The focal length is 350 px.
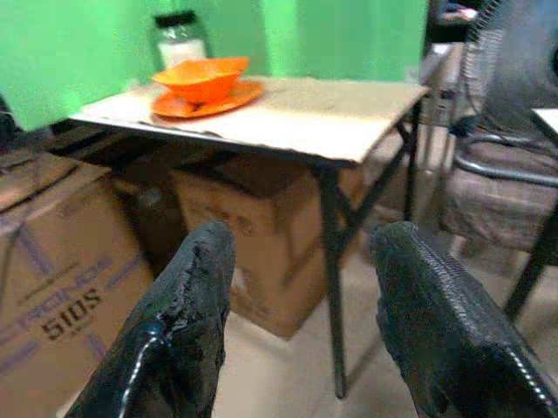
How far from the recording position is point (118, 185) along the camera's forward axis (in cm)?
95.3

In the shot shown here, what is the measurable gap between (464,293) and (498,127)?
1053mm

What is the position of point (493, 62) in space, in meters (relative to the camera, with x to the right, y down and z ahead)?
(0.489, -0.334, 0.809)

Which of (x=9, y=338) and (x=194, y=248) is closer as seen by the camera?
(x=194, y=248)

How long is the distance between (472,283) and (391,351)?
0.102 ft

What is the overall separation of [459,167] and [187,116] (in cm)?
67.0

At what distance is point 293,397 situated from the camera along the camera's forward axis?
831mm

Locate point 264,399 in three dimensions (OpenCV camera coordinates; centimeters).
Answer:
(-3.7, 45.6, 83.5)

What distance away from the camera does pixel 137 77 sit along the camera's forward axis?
834 millimetres

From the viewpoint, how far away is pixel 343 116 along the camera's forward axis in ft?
1.757

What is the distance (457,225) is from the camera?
2.777ft

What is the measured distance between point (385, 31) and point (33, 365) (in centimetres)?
103.8

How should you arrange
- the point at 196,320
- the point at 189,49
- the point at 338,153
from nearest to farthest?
the point at 196,320
the point at 338,153
the point at 189,49

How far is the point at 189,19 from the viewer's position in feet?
2.559

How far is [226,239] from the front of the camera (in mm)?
94

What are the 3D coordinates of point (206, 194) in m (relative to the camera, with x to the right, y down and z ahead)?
(-0.179, -0.029, 0.853)

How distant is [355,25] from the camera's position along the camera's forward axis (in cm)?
63.6

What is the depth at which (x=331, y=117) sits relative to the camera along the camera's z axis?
0.533 metres

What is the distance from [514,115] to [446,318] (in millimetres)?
990

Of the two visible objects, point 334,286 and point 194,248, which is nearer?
point 194,248

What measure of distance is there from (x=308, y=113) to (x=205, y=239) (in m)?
0.506

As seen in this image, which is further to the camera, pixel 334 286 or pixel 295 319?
pixel 295 319

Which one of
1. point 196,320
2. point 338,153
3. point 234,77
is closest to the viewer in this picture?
point 196,320
